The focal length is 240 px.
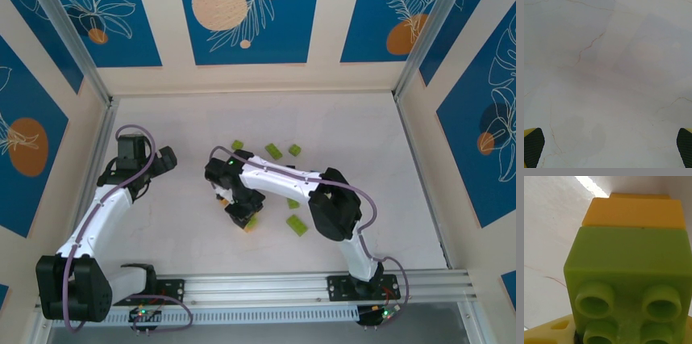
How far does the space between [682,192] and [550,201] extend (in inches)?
2.84

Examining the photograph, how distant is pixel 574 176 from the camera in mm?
124

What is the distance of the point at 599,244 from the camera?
6.9 centimetres

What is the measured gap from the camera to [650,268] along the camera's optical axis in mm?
61

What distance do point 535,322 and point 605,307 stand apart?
0.162 m

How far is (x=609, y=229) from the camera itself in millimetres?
73

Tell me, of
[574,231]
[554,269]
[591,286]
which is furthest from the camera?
[554,269]

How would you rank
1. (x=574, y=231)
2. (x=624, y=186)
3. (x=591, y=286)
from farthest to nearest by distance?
1. (x=574, y=231)
2. (x=624, y=186)
3. (x=591, y=286)

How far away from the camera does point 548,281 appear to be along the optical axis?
0.179 metres

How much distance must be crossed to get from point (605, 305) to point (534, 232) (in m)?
0.100

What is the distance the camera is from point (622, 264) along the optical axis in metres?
0.063

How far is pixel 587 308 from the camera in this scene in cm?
6.7

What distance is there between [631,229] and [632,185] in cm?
5.8

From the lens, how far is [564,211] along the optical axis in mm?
139

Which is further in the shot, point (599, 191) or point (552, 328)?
point (599, 191)

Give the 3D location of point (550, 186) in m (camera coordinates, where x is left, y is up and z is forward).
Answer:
(0.031, 0.040, 0.130)

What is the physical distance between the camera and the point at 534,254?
164mm

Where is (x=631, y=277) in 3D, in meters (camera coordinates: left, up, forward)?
(-0.006, -0.004, 0.062)

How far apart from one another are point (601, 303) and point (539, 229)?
0.315ft

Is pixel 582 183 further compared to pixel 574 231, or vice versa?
pixel 574 231

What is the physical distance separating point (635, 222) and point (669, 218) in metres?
0.011

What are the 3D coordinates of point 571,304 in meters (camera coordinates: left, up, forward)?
(0.010, -0.012, 0.071)

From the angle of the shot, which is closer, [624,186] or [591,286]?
[591,286]
